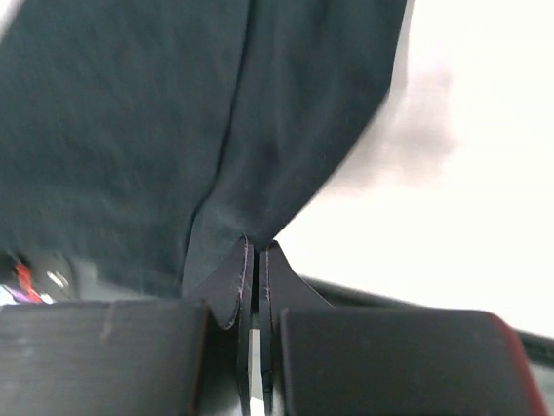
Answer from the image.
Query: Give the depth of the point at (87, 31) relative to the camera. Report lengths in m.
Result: 0.25
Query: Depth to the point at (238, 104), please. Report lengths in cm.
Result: 23
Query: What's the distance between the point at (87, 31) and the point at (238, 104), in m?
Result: 0.12
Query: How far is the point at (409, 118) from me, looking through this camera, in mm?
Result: 202
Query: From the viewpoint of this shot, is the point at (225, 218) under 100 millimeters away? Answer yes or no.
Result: No
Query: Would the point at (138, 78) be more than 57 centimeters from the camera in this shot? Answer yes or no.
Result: No
